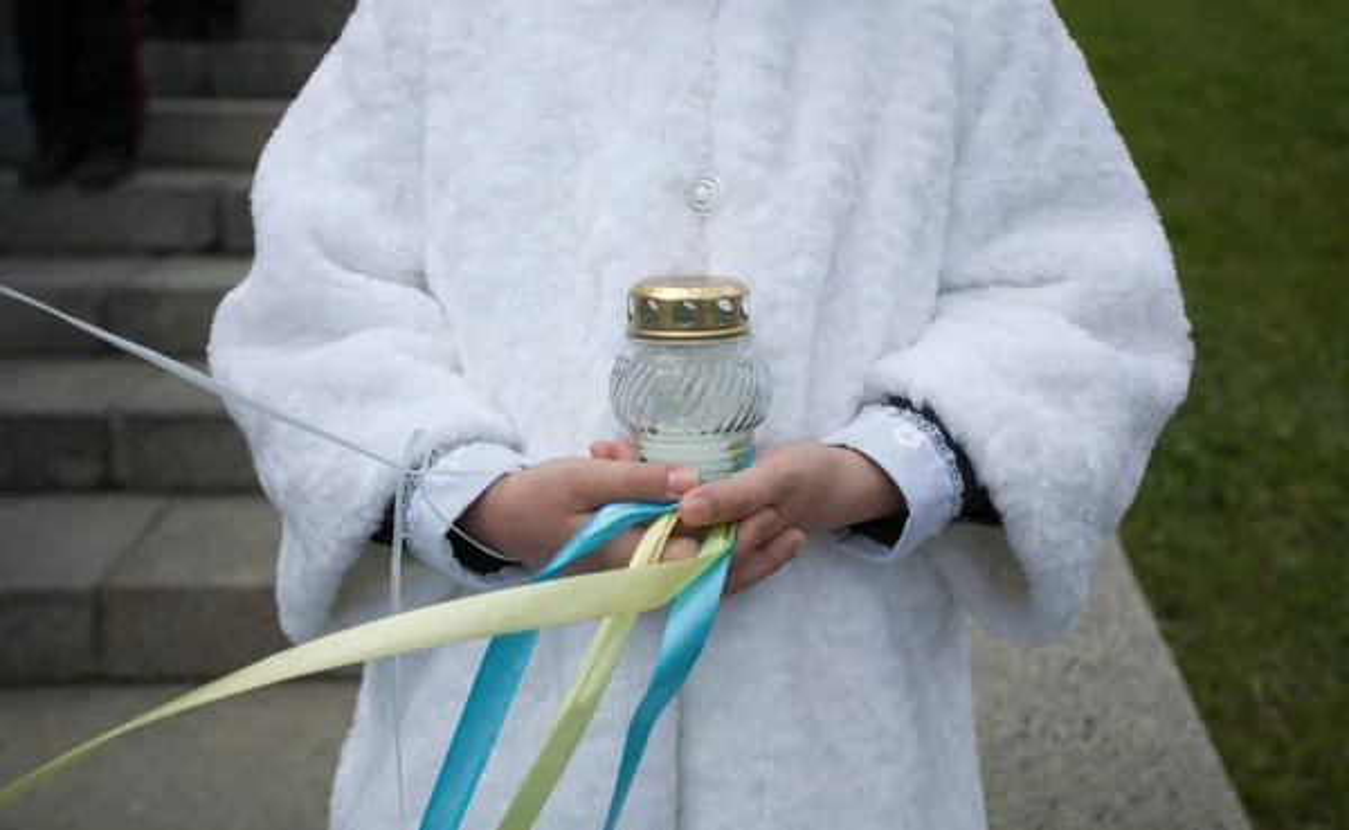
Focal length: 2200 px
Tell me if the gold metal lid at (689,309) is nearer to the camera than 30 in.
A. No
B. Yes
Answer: A
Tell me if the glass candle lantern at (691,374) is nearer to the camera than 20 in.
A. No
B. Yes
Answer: A
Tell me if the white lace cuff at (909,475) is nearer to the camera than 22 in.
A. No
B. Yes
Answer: A
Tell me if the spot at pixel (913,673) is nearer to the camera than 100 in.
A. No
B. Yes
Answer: B
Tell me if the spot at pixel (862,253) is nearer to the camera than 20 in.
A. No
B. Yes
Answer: A
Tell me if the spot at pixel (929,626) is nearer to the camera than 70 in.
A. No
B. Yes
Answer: B
